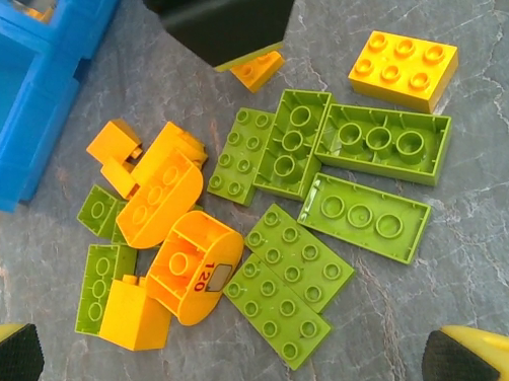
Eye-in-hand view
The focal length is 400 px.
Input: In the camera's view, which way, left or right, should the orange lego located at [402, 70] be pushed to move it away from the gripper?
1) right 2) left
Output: 1) right
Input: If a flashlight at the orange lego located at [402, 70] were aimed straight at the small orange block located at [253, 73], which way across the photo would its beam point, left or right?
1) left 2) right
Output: 1) left
